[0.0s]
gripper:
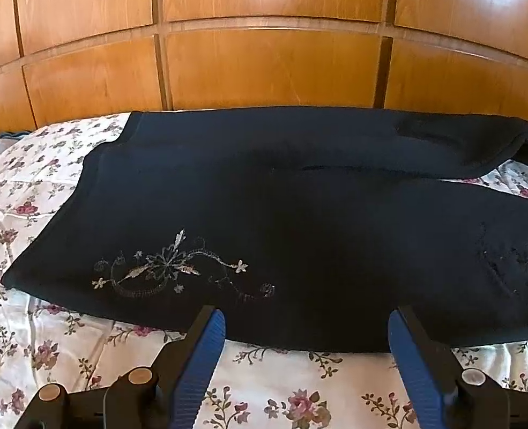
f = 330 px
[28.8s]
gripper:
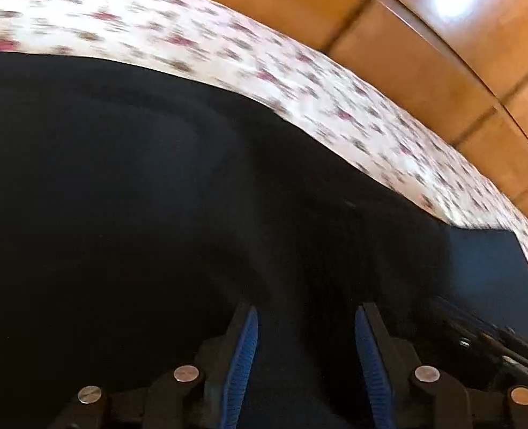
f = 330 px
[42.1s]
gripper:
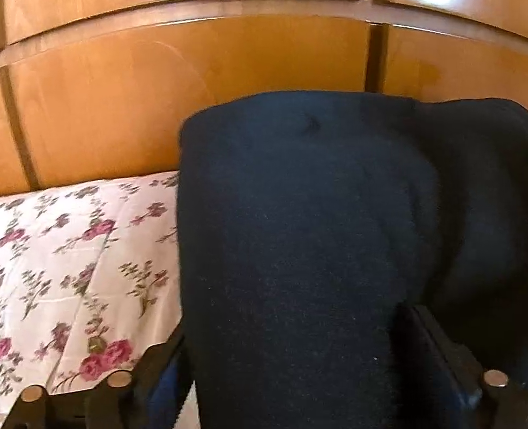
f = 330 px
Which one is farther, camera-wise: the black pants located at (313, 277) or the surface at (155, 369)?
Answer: black pants located at (313, 277)
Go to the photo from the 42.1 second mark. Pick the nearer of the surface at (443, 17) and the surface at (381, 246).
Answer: surface at (381, 246)
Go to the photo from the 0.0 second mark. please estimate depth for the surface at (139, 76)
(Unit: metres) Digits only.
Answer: 0.561
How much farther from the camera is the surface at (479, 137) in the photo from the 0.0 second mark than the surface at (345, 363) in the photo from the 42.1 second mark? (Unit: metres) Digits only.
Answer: 0.275
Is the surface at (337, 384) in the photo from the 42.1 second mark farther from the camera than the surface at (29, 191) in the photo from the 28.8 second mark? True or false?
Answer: False.
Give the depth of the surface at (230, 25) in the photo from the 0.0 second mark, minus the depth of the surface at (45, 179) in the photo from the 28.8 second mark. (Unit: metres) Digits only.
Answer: 0.359
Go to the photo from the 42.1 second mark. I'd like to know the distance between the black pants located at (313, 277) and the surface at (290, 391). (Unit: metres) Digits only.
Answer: 0.040
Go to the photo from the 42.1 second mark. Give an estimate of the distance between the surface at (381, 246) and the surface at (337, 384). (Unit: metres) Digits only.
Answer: 0.059
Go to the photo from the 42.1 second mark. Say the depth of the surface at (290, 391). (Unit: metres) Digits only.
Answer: 0.083
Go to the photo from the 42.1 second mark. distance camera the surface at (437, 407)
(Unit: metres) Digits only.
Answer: 0.069
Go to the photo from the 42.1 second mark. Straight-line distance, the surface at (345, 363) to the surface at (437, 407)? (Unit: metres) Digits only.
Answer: 0.032
